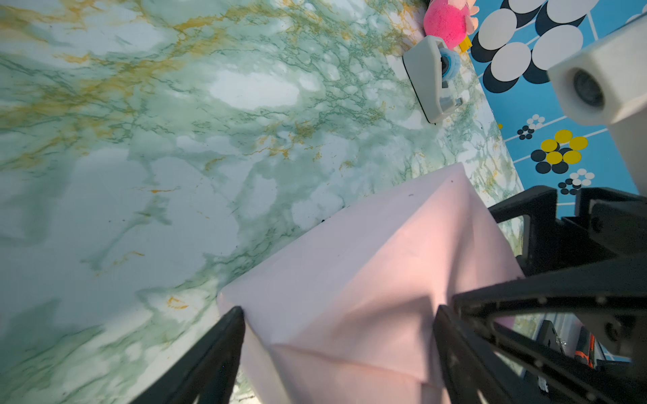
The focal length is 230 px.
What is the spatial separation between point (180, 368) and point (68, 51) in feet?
0.671

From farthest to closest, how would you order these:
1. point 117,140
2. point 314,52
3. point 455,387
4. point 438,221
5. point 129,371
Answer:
point 314,52 → point 117,140 → point 129,371 → point 438,221 → point 455,387

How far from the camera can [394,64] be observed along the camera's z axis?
35.4 cm

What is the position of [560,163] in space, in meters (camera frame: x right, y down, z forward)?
(0.507, -0.050, 0.517)

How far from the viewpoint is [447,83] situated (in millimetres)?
356

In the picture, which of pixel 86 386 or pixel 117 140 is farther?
pixel 117 140

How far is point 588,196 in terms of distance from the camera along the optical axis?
145 millimetres

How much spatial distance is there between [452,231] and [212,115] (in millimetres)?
193

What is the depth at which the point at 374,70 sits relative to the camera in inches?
12.73

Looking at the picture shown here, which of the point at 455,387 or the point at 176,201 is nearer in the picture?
the point at 455,387

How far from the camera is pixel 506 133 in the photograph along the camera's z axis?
57.4 centimetres

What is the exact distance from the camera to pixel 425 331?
9.1cm

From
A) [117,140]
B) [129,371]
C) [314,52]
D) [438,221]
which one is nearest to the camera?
[438,221]

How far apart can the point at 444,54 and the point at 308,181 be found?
11.29 inches

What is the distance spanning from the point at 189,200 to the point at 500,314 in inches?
7.62

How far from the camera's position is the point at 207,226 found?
0.167 m

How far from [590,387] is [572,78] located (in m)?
0.122

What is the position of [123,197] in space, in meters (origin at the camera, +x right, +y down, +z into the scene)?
(-0.138, 0.006, 0.146)

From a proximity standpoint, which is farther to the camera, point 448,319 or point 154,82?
point 154,82

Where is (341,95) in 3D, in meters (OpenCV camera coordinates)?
(0.004, -0.105, 0.276)

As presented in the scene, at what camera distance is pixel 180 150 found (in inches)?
6.68

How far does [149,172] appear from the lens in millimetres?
156

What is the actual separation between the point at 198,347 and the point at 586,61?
0.589 ft
